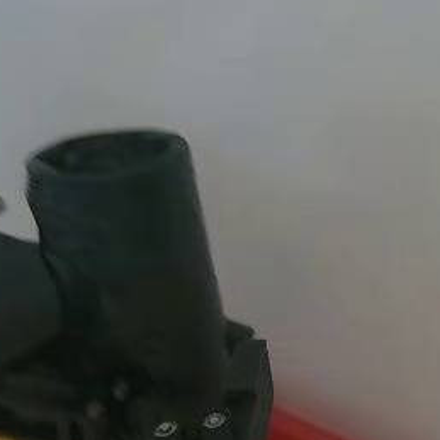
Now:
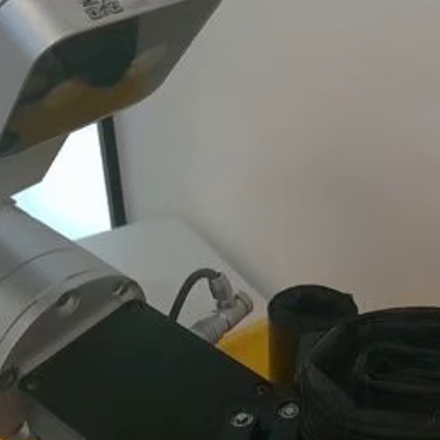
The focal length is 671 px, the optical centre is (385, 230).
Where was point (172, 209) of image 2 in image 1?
out of view
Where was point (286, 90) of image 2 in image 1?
out of view
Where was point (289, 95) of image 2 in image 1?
out of view
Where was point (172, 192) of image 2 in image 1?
out of view
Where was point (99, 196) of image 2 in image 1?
out of view
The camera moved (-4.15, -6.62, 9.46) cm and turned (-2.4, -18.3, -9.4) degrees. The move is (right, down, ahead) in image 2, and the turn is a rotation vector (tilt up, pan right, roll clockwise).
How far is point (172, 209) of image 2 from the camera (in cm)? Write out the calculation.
In image 1: out of view, so can't triangulate
Depth by eye ~ 77.3 cm
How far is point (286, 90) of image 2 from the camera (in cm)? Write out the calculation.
In image 1: out of view, so can't triangulate
Depth by eye ~ 50.9 cm
